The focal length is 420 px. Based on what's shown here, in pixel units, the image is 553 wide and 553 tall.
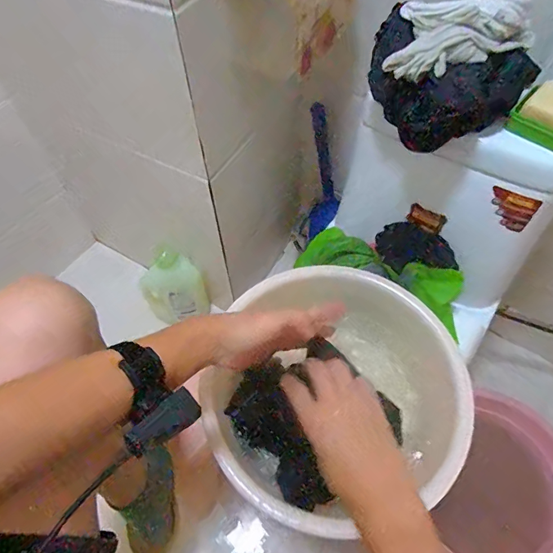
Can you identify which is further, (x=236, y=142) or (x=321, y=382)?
(x=236, y=142)

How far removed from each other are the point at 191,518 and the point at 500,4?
109.8 centimetres

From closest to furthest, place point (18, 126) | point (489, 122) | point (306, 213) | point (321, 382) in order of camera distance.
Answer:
point (321, 382)
point (18, 126)
point (489, 122)
point (306, 213)

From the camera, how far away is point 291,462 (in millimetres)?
562

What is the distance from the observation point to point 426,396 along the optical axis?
1.990 feet

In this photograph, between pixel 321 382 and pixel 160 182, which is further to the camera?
pixel 160 182

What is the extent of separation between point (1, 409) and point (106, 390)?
8.1cm

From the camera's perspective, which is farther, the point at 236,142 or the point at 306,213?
the point at 306,213

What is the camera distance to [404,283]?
0.693m

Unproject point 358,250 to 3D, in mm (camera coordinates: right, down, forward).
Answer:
(139, -45, 716)

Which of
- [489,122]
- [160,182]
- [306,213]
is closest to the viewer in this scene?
[489,122]

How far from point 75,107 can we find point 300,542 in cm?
97.7

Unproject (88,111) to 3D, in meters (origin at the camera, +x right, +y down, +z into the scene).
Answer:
(-0.276, -0.242, 0.585)

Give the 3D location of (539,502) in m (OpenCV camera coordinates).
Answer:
(0.561, 0.482, 0.942)

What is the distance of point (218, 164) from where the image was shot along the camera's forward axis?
762 millimetres

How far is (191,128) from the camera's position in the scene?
2.242 feet

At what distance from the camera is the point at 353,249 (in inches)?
28.27

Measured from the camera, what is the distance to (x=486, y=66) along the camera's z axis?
53.6cm

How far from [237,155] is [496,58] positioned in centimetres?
42.8

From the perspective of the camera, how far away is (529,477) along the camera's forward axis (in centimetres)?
97.4

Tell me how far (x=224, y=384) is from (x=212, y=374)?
0.079 feet

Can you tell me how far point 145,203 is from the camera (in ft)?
2.502

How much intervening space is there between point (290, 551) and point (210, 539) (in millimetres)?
180
